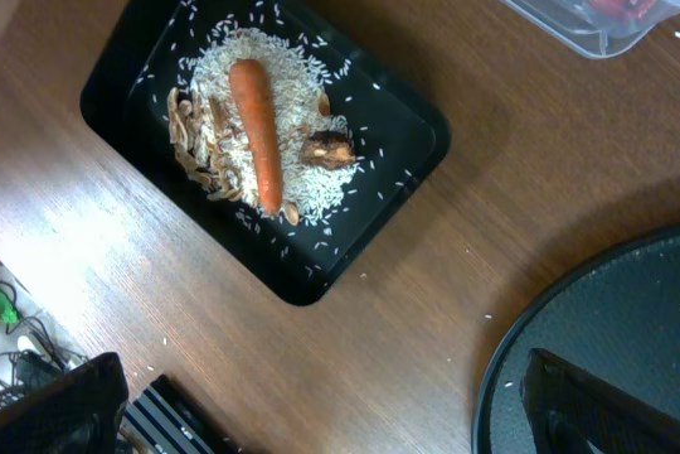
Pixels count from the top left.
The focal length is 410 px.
To center the shallow black tray located at (137, 73) on the gripper's axis, what sideways and vertical motion is required? (Unit: inches) Roughly is fine. Reply in plain English. -> 7 inches left and 1 inch up to line up with the shallow black tray located at (137, 73).
Checking: how far is the carrot located at (248, 80) from my camera right now? (Unit: inches) Roughly is fine. Tell me briefly. -> Looks like 13 inches.
How far forward of the tool tip is the shallow black tray located at (137, 73), along the tool axis? (Unit: inches) Roughly is fine. Tell me briefly. -> About 13 inches, forward only.
